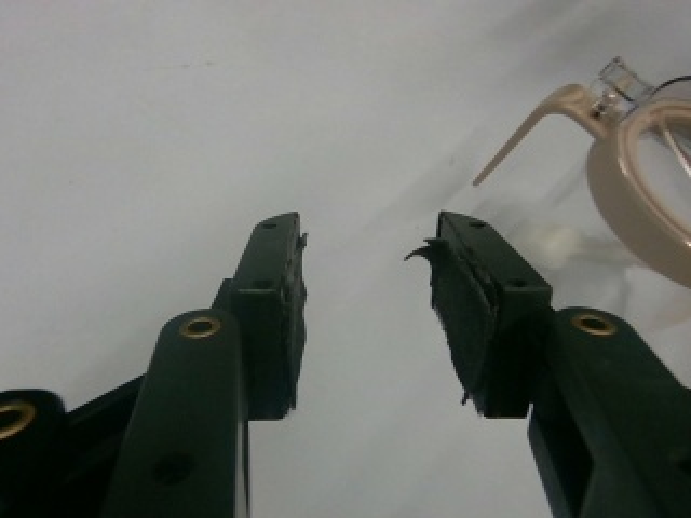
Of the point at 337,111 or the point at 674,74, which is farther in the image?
the point at 674,74

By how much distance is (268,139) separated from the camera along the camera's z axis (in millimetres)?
254

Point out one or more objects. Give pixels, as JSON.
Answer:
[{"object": "jar", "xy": [689, 199]}]

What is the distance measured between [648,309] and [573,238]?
0.055 metres

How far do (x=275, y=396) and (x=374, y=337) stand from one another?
0.444 feet

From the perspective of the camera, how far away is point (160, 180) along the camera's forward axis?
0.227 metres

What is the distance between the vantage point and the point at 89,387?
0.577 ft

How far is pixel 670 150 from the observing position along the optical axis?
0.185m

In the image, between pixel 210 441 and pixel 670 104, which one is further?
pixel 670 104

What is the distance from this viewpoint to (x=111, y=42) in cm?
26.3

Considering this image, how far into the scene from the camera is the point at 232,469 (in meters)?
0.050

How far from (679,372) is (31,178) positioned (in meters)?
0.334

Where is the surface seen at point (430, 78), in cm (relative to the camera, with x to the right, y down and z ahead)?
(5.6, -11.9, 30.8)

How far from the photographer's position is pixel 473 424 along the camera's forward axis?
204 mm

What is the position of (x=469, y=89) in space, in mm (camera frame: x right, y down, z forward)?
(82, -112, 311)

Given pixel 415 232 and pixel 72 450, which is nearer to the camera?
pixel 72 450

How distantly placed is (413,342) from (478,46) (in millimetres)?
234

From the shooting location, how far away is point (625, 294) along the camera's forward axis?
0.261m
